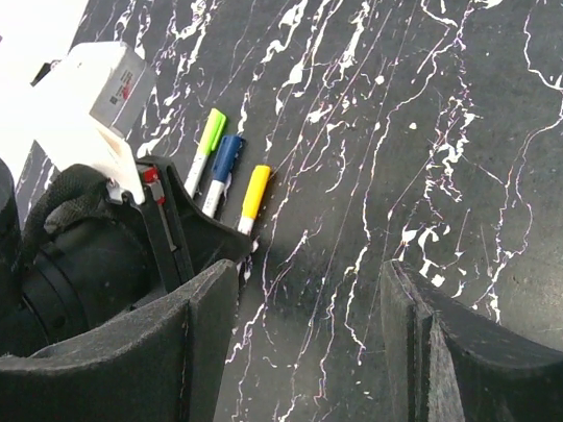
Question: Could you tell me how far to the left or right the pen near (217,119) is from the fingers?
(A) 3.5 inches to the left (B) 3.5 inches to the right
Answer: (A) 3.5 inches to the left

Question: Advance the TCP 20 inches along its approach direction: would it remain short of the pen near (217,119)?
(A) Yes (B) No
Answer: (B) No

